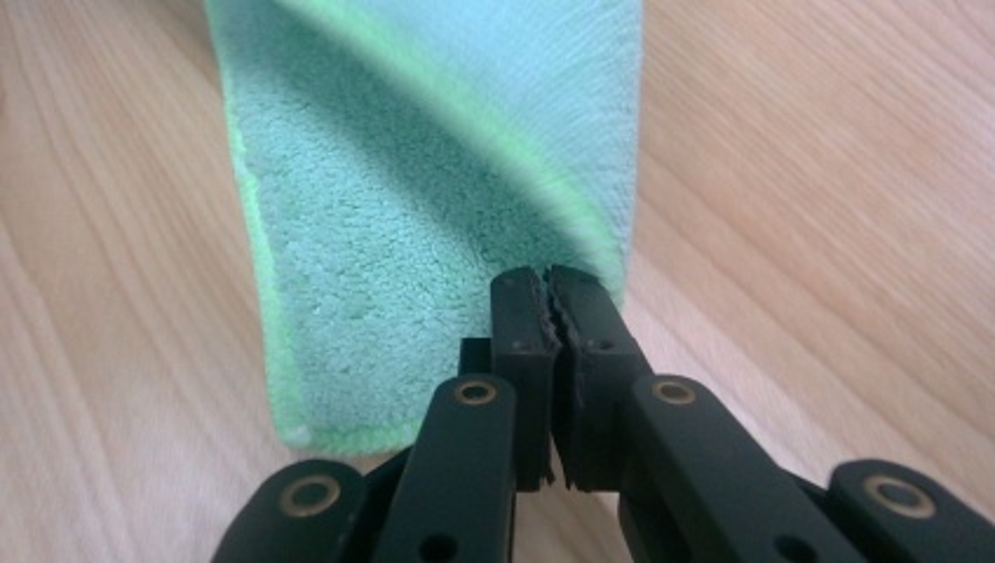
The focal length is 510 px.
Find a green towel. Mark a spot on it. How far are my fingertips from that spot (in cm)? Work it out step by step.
Where the fingertips would meet: at (537, 310), depth ≈ 11.2 cm
Green towel: at (432, 116), depth ≈ 12.8 cm
Forward = object depth - fingertip depth = 12.8 - 11.2 = 1.6 cm
Right of the fingertips ≈ -2.5 cm
Down from the fingertips ≈ -4.8 cm
Distance = √(forward² + right² + down²) = √(1.6² + (-2.5)² + (-4.8)²) = 5.6 cm
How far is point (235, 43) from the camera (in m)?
0.149
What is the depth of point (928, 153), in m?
0.125
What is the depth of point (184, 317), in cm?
12.2
